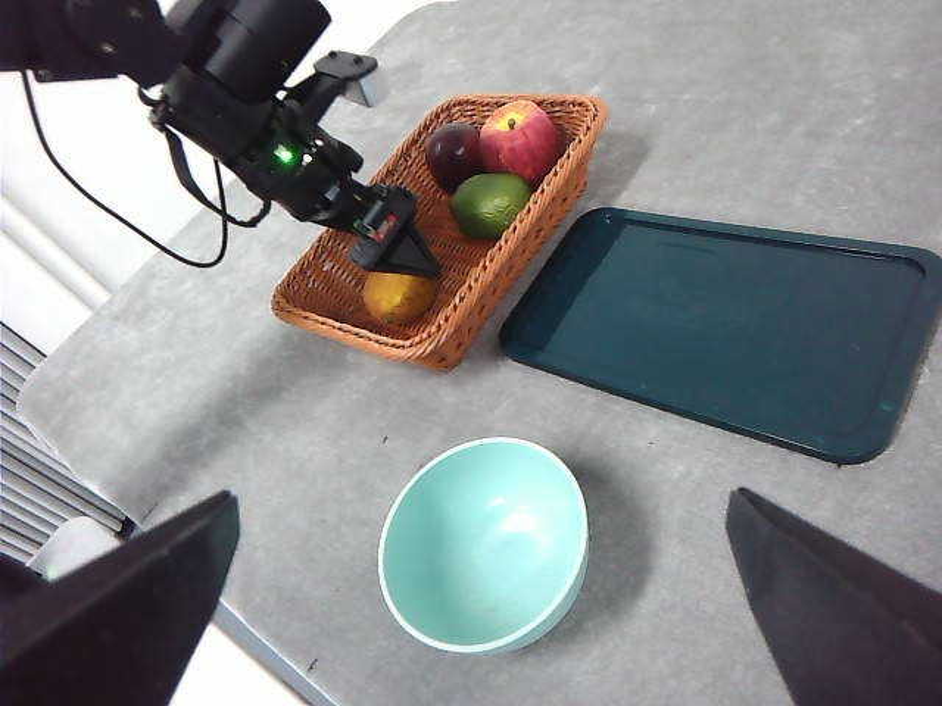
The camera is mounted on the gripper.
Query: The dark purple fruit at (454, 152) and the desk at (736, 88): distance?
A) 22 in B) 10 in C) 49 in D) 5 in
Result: B
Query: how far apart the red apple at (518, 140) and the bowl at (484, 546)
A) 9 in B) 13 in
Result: B
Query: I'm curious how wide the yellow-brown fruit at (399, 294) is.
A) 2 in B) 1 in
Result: A
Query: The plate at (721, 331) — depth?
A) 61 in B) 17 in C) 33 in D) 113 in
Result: B
